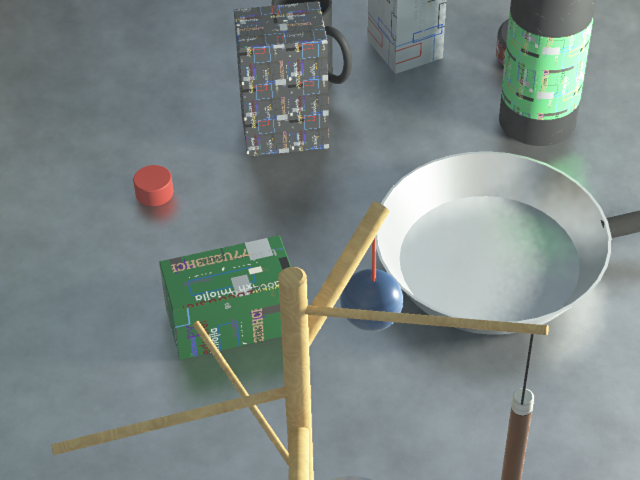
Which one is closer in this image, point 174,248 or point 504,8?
point 174,248

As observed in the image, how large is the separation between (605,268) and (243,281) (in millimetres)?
359

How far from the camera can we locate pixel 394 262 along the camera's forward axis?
4.782 ft

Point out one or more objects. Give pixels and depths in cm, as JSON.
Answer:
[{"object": "cylinder", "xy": [153, 185], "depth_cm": 152.6}, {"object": "pan", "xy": [496, 238], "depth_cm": 149.3}]

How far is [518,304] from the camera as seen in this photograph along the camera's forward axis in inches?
56.35

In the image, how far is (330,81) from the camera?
163.4 centimetres

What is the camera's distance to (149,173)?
1539 mm

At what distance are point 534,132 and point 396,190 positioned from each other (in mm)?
194

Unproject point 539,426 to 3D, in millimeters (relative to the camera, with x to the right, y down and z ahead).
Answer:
(206, 175, 1335)

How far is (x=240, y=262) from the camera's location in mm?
1380

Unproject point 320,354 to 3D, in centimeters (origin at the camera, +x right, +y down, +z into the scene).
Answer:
(0.0, 11.3, 139.7)

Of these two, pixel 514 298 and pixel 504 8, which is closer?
pixel 514 298

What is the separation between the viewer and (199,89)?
5.471 ft

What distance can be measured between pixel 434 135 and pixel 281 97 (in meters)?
0.191

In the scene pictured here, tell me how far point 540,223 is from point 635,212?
0.343 feet

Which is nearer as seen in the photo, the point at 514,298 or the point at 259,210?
the point at 514,298

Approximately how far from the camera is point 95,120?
5.361ft

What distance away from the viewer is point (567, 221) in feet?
4.913
